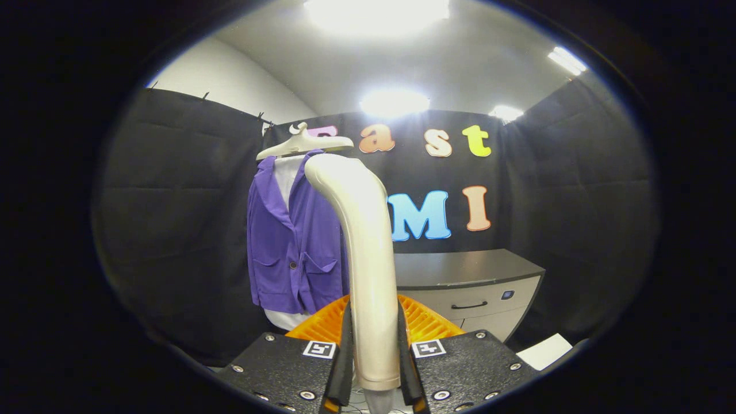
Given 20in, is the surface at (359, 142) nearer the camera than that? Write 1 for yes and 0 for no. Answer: 0
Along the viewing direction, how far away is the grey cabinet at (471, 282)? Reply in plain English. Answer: Around 17in.
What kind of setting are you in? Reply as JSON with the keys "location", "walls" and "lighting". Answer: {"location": "indoors", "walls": "covered with black curtains", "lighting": "bright ceiling lights"}
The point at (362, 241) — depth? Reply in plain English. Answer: Roughly 5in.
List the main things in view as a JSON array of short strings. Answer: ["purple jacket", "clothes hanger", "curved cream-coloured object", "colourful letters", "black curtains", "cabinet with a drawer", "ceiling lights", "gripper with square markers"]
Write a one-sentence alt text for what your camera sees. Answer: A robot gripper holds a curved cream-coloured object in front of a purple jacket on a hanger, with colourful letters on a black curtain behind.
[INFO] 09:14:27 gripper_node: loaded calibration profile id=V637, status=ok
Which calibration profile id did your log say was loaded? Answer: Profile V637
